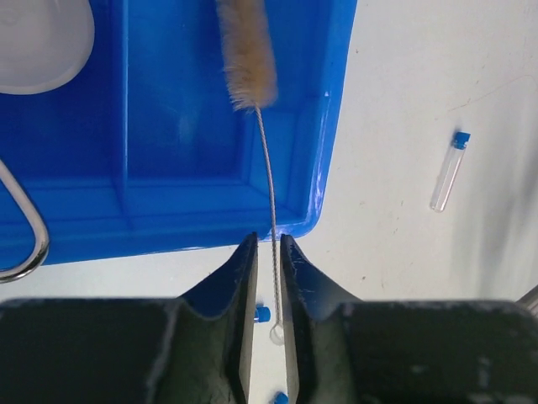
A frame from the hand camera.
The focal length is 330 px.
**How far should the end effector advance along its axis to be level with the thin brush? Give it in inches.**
2.8 inches

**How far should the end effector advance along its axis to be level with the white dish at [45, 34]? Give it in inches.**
2.5 inches

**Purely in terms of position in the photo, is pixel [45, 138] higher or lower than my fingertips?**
higher

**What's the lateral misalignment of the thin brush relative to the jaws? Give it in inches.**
0.4 inches to the left

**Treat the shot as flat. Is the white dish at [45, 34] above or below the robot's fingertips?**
above

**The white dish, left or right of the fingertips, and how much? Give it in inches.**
3.7 inches to the left

